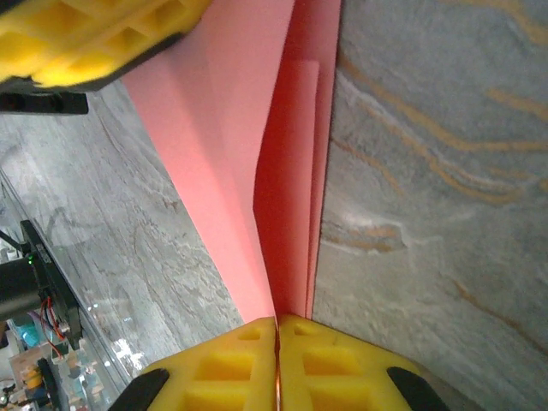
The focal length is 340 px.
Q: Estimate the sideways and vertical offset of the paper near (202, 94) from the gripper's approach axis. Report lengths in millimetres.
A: Left 22mm, up 60mm.
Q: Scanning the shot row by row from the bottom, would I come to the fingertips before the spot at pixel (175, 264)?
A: Yes.
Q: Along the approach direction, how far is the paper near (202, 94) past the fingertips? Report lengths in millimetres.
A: Roughly 30mm.
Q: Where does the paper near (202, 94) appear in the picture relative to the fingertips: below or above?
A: Above.
